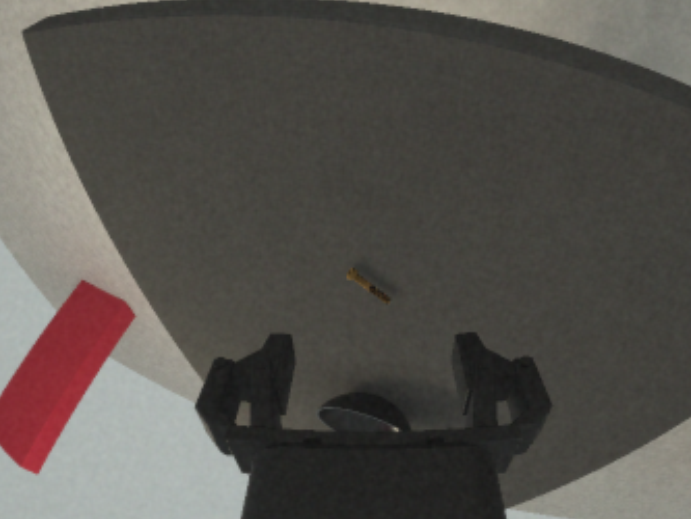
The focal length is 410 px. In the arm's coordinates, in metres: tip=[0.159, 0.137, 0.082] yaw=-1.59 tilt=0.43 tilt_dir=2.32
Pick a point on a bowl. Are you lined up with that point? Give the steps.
Bowl: at (364, 405)
Going straight down, the gripper lands at: (424, 209)
Offset right in the picture ≈ -0.029 m
Offset up in the picture ≈ -0.232 m
Picture right, in the arm's axes = (cos(yaw), sin(yaw)) = (cos(-1.59), sin(-1.59)) = (-0.019, -1.000)
Picture up, in the arm's axes = (-sin(yaw), cos(yaw)) = (1.000, -0.019)
Move = offset right * picture right + offset up * picture up = -0.029 * (-0.019, -1.000) + (-0.232) * (1.000, -0.019) = (-0.231, 0.033) m
New position = tip + move = (0.159, 0.137) + (-0.231, 0.033) = (-0.072, 0.170) m
Distance to move = sqrt((-0.231)^2 + 0.033^2) = 0.233 m
Lined up (within 0.02 m)? 0.233 >= 0.02, so no
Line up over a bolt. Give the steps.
Bolt: at (366, 283)
Going straight down, the gripper lands at: (424, 209)
Offset right in the picture ≈ -0.031 m
Offset up in the picture ≈ -0.068 m
Picture right, in the arm's axes = (cos(yaw), sin(yaw)) = (cos(-1.59), sin(-1.59)) = (-0.019, -1.000)
Picture up, in the arm's axes = (-sin(yaw), cos(yaw)) = (1.000, -0.019)
Move = offset right * picture right + offset up * picture up = -0.031 * (-0.019, -1.000) + (-0.068) * (1.000, -0.019) = (-0.067, 0.032) m
New position = tip + move = (0.159, 0.137) + (-0.067, 0.032) = (0.092, 0.169) m
Distance to move = sqrt((-0.067)^2 + 0.032^2) = 0.074 m
Lined up already (within 0.02 m)? 0.074 >= 0.02, so no
